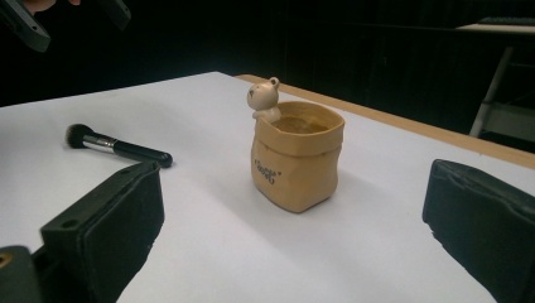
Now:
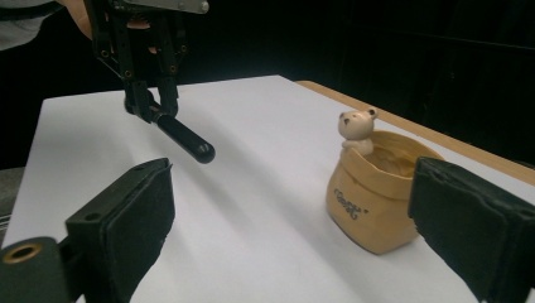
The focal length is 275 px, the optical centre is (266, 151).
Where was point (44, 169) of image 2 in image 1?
out of view
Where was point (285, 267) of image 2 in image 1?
[211, 237]
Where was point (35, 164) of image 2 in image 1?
out of view
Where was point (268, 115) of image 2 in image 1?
[203, 108]
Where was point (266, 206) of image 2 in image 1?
[196, 188]
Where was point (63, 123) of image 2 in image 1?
out of view
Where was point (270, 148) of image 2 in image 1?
[204, 137]
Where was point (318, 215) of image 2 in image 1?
[246, 188]
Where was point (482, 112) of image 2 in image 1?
[416, 92]
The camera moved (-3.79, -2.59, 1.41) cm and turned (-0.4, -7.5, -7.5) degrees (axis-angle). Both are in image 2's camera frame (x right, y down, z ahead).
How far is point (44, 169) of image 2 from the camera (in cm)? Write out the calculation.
Match in image 1: out of view, so can't triangulate
Depth by eye: about 29.9 cm
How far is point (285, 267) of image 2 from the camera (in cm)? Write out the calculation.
Match in image 1: (211, 237)
Lens distortion: small
Without the rotation = (211, 237) rotated by (0.4, 7.5, 7.5) degrees = (237, 228)
Parallax in x = 237 - 285 = -48 px
Pixels from centre = 237 - 266 = -29 px
Depth = (focal length * move right - pixels from centre * move ahead) / parallax = (275 * (-3.79) - (-29) * 1.41) / (-48) = (-1042.25 - (-40.89)) / (-48) = -1001.36 / (-48) = 20.9 cm
